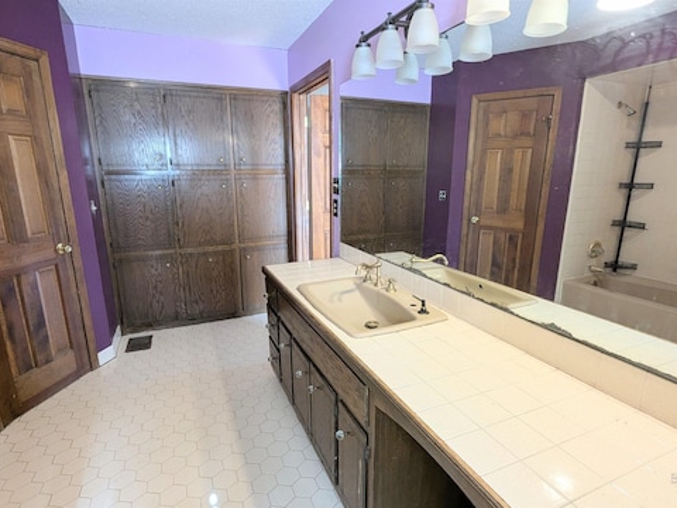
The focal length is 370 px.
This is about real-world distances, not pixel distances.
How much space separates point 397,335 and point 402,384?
321 millimetres

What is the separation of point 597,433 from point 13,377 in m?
2.76

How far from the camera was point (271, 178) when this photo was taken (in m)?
3.42

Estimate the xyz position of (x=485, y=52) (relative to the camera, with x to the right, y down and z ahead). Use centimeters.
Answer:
(55, -75, 138)

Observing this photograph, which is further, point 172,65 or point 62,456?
point 172,65

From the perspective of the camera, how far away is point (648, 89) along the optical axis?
0.96 meters

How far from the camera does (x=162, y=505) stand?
1582mm

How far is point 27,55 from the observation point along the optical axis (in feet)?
6.88

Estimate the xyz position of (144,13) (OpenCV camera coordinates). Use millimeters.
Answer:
(-1300, -1611, 2478)

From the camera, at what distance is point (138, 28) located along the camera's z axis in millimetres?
2754

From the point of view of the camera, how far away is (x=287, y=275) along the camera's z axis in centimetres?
212

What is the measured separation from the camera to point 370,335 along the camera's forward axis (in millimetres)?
1333

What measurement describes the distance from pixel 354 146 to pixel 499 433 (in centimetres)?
187

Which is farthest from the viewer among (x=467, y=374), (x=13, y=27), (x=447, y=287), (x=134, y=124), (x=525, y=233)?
(x=134, y=124)

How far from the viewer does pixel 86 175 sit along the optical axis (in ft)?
8.54

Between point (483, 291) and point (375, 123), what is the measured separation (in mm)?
1218

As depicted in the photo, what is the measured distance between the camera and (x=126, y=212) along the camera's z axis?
3014 mm

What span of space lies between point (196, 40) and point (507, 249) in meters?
2.94

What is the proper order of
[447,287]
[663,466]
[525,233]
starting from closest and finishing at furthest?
[663,466] < [525,233] < [447,287]

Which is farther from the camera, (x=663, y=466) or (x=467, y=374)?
(x=467, y=374)

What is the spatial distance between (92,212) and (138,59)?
1.23 m

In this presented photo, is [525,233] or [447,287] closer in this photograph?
[525,233]

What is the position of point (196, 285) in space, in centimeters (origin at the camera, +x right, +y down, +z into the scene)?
(-129, 29, 336)
